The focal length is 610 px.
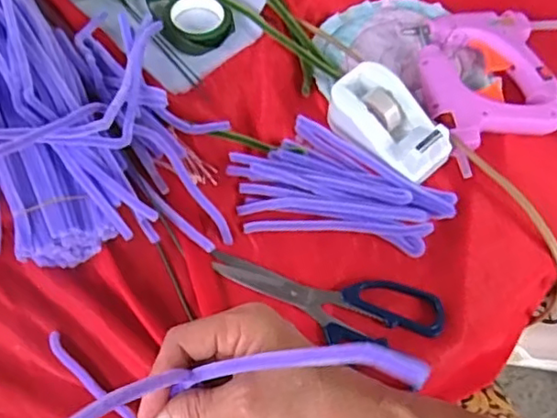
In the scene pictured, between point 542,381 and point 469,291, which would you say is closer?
point 469,291

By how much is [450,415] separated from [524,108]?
1.138 feet

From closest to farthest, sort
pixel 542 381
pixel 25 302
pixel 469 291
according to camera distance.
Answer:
1. pixel 25 302
2. pixel 469 291
3. pixel 542 381

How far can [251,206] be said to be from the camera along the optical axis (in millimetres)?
493

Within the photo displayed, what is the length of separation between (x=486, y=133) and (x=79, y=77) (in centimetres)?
35.5

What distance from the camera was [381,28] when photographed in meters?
0.62

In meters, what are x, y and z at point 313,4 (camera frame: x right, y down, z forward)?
(0.031, -0.195, 0.618)

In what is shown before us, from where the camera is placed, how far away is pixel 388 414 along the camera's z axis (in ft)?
0.95

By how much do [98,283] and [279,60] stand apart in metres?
0.27

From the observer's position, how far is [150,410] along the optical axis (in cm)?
29.9

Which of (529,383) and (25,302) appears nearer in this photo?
(25,302)

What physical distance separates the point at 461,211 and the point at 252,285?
7.12 inches

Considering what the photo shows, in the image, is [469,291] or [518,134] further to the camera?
[518,134]

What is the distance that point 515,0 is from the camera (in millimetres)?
701

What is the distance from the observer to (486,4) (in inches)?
27.33

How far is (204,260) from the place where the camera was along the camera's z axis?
1.506 ft

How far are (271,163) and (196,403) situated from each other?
239 mm

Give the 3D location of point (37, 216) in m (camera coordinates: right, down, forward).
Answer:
(-0.175, 0.006, 0.429)

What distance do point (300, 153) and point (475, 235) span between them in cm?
15.2

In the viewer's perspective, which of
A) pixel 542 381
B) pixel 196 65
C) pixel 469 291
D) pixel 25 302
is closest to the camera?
pixel 25 302

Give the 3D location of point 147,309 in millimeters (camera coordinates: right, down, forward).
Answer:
(-95, 73, 434)

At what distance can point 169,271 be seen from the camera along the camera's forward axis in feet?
1.50

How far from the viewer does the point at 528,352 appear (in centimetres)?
99.5
